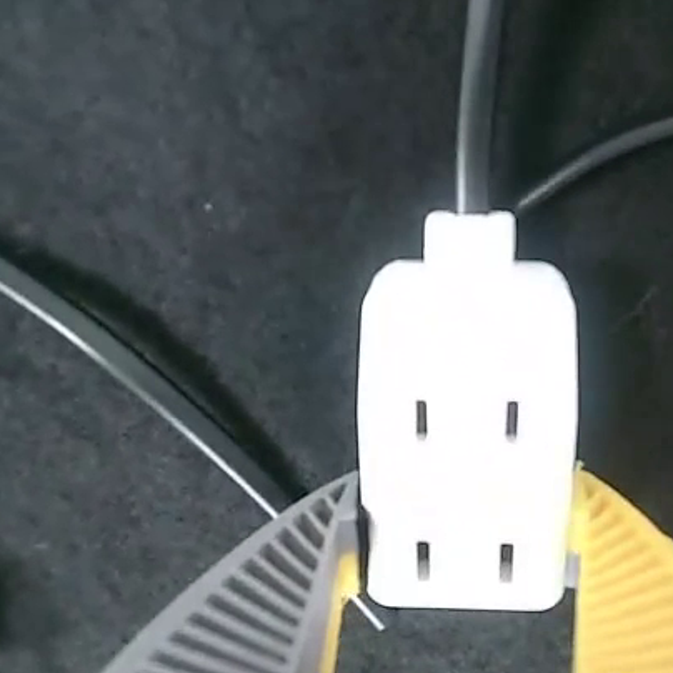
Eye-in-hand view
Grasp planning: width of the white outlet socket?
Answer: About 0.029 meters
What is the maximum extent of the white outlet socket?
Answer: About 0.054 meters
